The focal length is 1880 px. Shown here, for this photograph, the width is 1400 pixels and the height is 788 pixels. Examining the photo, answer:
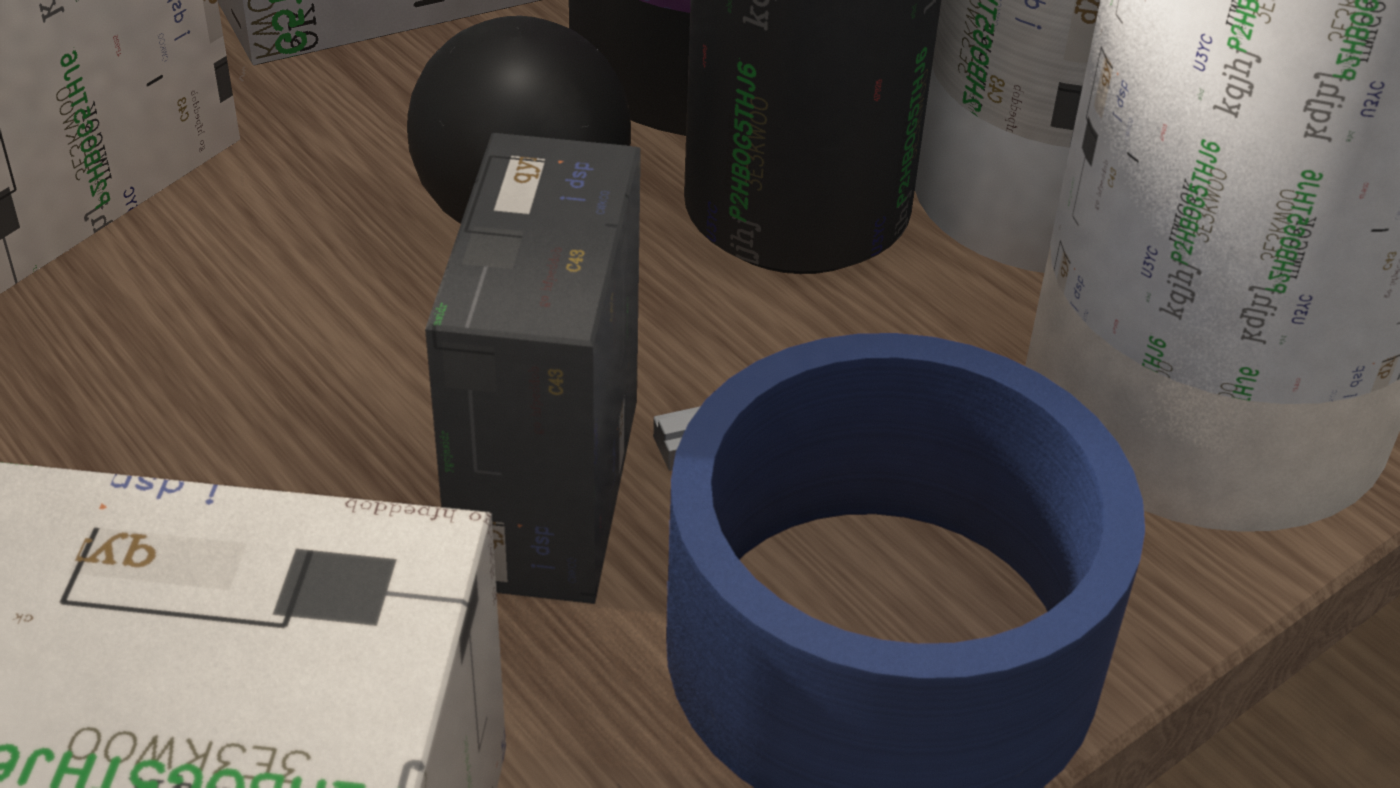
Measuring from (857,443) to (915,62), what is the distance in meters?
0.099

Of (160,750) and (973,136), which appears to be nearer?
(160,750)

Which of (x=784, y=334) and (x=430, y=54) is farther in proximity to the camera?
(x=430, y=54)

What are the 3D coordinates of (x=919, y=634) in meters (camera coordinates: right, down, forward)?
(0.047, 0.051, 0.400)

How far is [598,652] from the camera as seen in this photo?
39.3 centimetres

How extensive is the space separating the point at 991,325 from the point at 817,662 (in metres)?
0.162

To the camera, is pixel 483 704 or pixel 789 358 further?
pixel 789 358

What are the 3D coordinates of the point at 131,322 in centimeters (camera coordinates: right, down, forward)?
(-14.0, -1.8, 46.3)

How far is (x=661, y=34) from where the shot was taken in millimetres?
507

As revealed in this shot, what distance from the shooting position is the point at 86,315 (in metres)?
0.464

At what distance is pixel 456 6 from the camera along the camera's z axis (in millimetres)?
562

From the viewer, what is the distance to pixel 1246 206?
0.366 m

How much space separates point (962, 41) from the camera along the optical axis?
46.3 cm

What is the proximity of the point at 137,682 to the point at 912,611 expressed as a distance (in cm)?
17.2

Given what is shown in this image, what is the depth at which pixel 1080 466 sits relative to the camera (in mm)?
376

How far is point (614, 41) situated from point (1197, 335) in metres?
0.199

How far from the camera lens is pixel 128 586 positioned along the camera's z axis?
311mm
